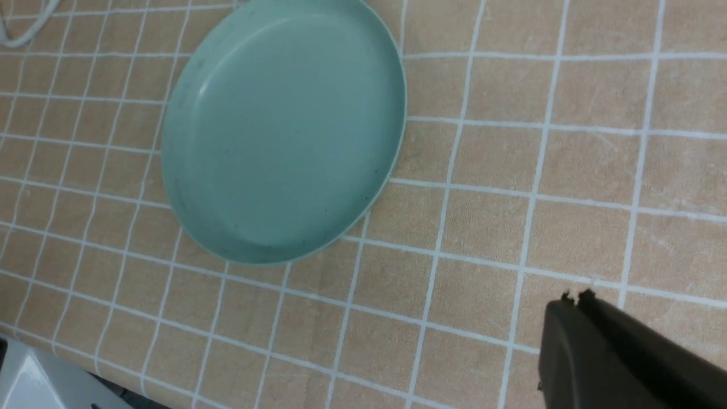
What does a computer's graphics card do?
It produces the images that are shown on the screen.

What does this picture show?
A pale green oval plate sits empty on a beige tiled surface, with parts of other objects at the edges of the view.

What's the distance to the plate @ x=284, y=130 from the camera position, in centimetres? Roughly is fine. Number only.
35

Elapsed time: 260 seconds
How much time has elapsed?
260 seconds

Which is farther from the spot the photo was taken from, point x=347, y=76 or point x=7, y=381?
point x=7, y=381

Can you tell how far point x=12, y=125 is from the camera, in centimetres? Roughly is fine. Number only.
50

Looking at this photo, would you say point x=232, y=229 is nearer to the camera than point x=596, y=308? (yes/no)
No.

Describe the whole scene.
The view looks down at a surface of small beige square tiles with pale grout lines. An empty, smooth, pale green dish lies toward the upper left. A dark object reaches in at the lower right, a white and black object is at the lower left, and a bit of something white shows in the top left corner.

